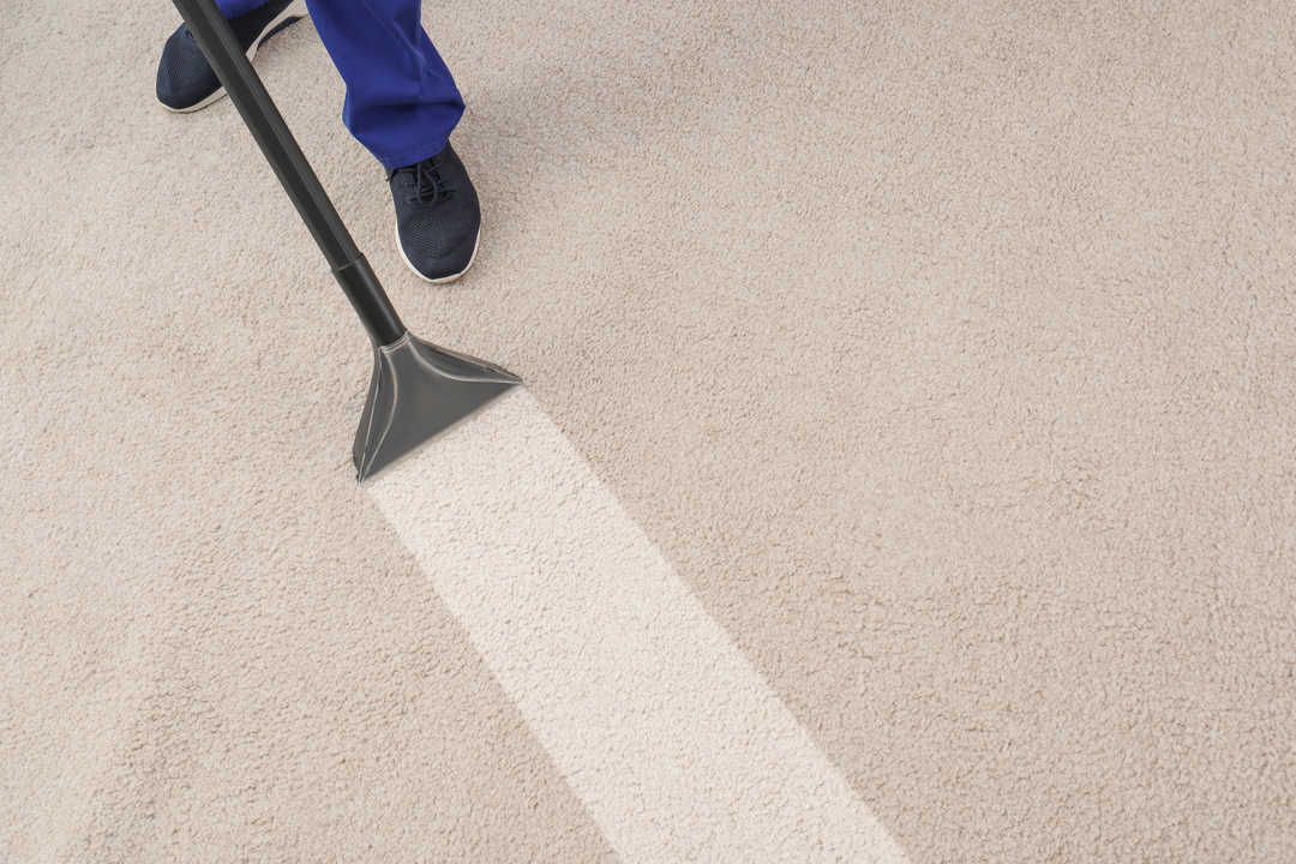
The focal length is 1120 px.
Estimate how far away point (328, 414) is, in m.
1.398
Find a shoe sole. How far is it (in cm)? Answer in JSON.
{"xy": [441, 277], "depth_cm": 147.3}
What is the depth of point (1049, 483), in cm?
124.2
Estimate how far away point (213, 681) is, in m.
1.233
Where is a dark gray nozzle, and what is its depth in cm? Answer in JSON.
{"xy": [419, 397], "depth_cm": 133.3}
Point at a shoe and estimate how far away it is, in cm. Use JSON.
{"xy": [436, 216], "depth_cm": 147.4}
